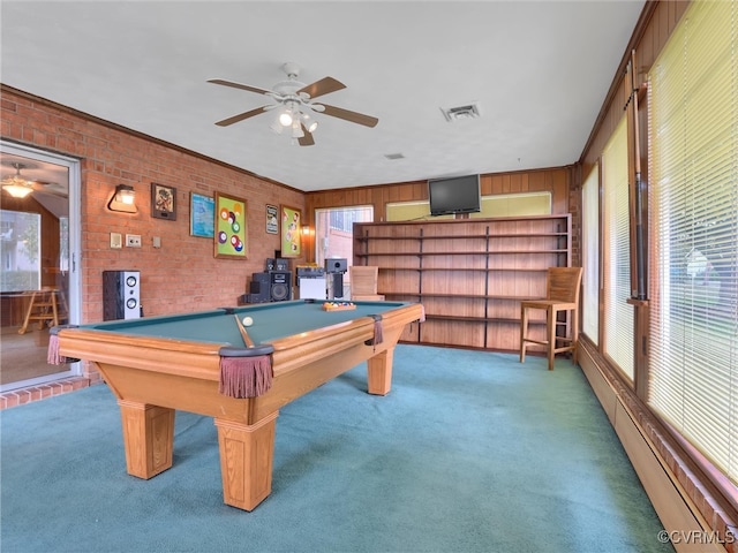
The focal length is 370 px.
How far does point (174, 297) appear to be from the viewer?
4.43 m

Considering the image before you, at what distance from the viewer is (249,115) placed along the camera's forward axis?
2793 mm

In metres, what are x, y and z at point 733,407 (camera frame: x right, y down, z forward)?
(1.17, 0.42, 1.18)

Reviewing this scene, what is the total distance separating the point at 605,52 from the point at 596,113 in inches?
44.6

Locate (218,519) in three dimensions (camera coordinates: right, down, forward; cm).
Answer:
(-65, 105, 159)

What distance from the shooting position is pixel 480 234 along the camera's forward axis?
539 cm

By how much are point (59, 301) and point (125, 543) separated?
3.06 meters

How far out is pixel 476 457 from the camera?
2127mm

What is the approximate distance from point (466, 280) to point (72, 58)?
4.85 meters

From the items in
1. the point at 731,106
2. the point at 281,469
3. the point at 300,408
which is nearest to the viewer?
the point at 731,106

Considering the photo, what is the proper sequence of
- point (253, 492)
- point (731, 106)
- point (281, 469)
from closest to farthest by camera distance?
1. point (731, 106)
2. point (253, 492)
3. point (281, 469)

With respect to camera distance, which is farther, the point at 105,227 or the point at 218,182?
the point at 218,182

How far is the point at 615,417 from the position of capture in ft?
8.11

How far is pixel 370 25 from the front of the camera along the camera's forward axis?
7.38 ft

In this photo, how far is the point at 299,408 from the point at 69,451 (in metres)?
1.42

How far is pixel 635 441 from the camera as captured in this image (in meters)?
1.98

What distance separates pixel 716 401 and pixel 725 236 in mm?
582

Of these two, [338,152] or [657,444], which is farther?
[338,152]

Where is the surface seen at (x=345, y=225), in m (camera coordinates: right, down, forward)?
(-0.67, -1.44, 10.38)

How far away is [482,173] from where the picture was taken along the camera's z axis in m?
5.62

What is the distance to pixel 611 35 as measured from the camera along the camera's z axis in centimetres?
231

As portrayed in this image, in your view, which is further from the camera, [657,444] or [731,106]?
[657,444]

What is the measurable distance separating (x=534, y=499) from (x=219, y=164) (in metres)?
5.07
